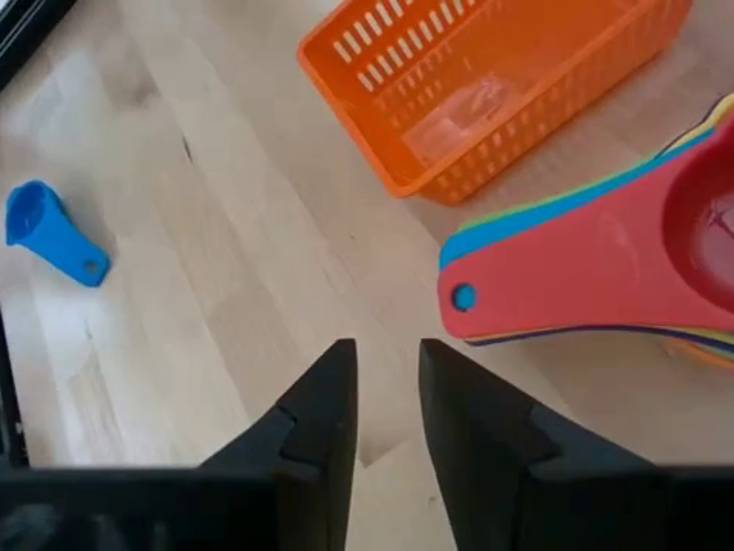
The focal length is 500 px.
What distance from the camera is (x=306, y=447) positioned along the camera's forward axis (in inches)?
2.36

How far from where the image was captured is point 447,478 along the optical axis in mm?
89

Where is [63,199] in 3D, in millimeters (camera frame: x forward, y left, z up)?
(415, 262, 65)

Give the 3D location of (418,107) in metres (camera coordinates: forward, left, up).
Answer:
(0.278, -0.028, 0.093)

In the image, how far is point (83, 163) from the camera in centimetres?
41.5

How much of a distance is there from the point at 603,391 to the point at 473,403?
15.5 cm

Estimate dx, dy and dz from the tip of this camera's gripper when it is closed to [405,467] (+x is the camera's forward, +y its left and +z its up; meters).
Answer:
(0.122, -0.012, -0.071)

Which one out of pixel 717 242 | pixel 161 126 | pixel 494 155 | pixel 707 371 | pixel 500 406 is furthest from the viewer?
pixel 161 126

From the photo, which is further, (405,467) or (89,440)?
(89,440)

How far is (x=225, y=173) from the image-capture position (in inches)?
13.19

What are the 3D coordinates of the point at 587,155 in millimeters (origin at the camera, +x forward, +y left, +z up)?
(233, -102, 56)

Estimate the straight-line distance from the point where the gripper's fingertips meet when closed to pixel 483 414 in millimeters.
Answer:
39

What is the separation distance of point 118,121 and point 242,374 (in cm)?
26.2

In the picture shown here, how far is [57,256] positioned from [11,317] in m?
0.091

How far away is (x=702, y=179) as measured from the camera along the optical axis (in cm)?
15.4

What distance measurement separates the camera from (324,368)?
0.283ft

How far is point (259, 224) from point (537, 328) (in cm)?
19.5

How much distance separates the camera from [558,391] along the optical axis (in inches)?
8.37

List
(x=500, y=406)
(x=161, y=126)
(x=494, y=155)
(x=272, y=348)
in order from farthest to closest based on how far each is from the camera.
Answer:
(x=161, y=126), (x=272, y=348), (x=494, y=155), (x=500, y=406)

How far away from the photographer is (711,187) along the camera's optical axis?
156 millimetres

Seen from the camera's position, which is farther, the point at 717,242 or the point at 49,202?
the point at 49,202

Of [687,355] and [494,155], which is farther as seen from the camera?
[494,155]

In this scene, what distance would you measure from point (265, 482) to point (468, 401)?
0.050 metres

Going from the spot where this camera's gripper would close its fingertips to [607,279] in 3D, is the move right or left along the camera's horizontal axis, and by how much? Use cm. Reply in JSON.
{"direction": "right", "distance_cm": 6.8}

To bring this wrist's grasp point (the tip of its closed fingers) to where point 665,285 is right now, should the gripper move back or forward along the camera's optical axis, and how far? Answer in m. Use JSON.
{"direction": "forward", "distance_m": 0.036}

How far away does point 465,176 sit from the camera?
22.4 cm

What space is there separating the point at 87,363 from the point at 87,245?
0.290 feet
